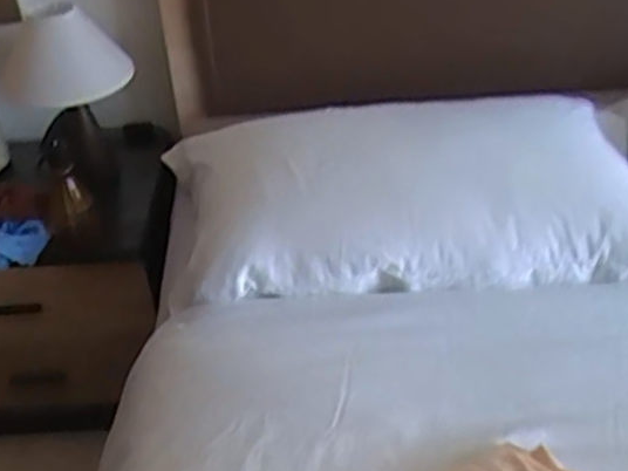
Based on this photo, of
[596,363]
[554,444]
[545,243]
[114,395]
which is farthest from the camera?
[114,395]

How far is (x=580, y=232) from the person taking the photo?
111.3 centimetres

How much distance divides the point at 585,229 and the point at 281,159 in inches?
17.00

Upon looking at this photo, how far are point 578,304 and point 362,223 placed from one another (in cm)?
31.1

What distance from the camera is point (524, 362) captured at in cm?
102.8

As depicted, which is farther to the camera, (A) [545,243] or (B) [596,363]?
(A) [545,243]

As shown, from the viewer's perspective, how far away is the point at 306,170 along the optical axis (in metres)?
1.147

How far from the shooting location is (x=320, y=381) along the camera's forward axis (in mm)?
999

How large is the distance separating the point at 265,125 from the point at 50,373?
25.58 inches

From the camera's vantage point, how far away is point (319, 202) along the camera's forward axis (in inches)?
43.55

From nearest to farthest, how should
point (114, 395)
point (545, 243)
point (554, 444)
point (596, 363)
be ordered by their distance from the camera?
1. point (554, 444)
2. point (596, 363)
3. point (545, 243)
4. point (114, 395)

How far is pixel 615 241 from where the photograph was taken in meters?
1.115

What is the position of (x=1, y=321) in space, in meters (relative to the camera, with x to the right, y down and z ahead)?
(-0.577, 0.159, 1.444)

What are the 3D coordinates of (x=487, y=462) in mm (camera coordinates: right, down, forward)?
(182, 238, 830)

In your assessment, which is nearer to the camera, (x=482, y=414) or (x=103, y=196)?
(x=482, y=414)

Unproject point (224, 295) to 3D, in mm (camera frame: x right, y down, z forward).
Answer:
(-126, 85, 1114)

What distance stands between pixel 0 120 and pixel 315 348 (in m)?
0.930

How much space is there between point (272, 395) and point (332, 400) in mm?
76

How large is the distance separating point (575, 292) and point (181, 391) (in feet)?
1.816

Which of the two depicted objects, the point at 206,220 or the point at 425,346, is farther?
the point at 206,220

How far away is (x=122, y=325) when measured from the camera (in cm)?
141.0

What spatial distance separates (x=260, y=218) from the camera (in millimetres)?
1112

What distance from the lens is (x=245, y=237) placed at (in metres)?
1.107
